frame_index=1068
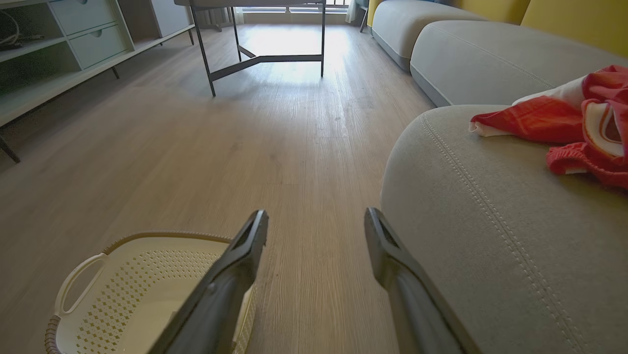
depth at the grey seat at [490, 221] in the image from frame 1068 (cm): 25.8
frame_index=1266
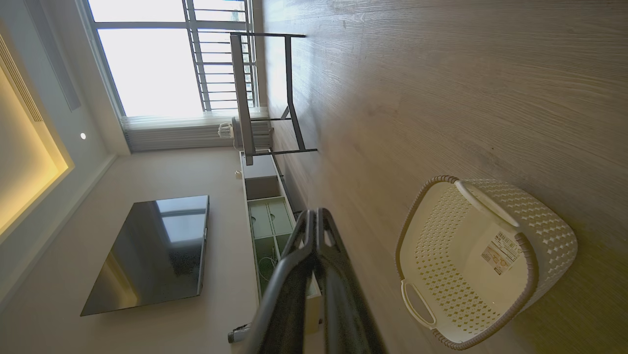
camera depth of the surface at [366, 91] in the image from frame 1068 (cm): 141.4
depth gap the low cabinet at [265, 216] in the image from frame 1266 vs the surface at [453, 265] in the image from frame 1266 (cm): 127.3
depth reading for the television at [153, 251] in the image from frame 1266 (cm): 190.5
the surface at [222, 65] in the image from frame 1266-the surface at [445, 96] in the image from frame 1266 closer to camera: surface at [445, 96] in the image from frame 1266
